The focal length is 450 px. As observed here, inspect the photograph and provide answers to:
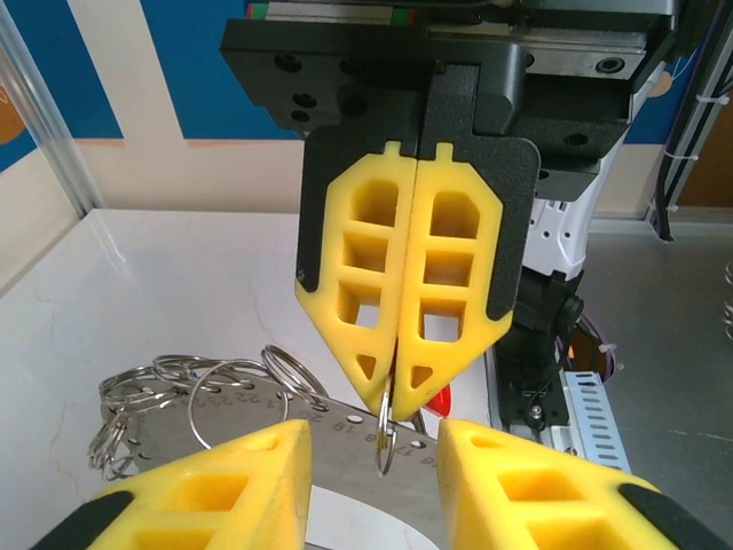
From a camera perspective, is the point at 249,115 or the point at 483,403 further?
the point at 249,115

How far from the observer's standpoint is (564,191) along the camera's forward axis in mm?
145

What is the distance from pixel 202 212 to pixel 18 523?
20.75 inches

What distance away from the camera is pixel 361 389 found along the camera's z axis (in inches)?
4.27

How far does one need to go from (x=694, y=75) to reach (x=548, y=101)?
673mm

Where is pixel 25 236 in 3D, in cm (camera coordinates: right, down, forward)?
(-58.0, -6.4, 75.7)

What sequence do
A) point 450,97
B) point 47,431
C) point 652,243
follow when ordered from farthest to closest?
point 652,243 → point 47,431 → point 450,97

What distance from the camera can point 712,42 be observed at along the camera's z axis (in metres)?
0.573

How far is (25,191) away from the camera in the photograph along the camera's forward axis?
2.471 feet

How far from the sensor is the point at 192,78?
0.700m

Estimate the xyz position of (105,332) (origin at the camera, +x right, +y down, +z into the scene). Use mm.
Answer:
(-355, 80, 608)

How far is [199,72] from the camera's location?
69.2 cm

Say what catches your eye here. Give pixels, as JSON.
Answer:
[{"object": "red tag", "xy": [441, 401]}, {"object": "keyring", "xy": [386, 440]}, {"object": "curved metal plate", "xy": [333, 440]}]

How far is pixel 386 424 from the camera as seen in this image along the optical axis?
0.108 metres

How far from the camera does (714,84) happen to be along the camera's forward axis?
0.592 metres

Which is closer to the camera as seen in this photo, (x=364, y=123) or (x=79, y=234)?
(x=364, y=123)

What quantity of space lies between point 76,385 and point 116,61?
1.622 ft

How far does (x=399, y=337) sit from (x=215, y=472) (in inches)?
1.92
